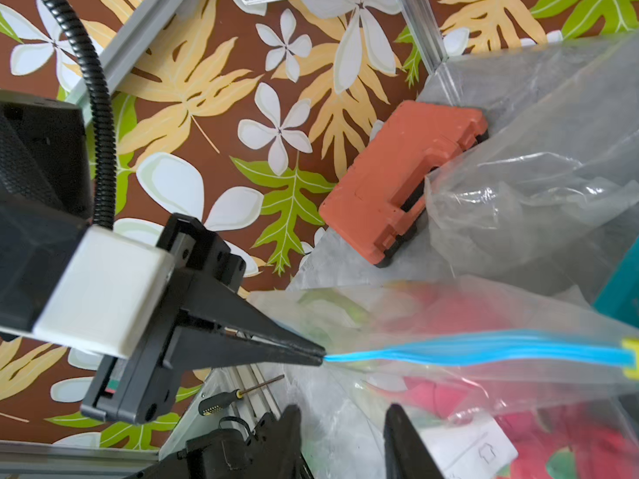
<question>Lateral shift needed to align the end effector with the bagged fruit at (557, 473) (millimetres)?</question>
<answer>From here, 136 millimetres to the right.</answer>
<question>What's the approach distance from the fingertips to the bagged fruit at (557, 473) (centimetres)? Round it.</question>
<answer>Something like 5 centimetres.</answer>
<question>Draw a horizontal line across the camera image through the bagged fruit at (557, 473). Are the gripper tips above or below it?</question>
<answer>In the camera image, the gripper tips are above the bagged fruit at (557, 473).</answer>
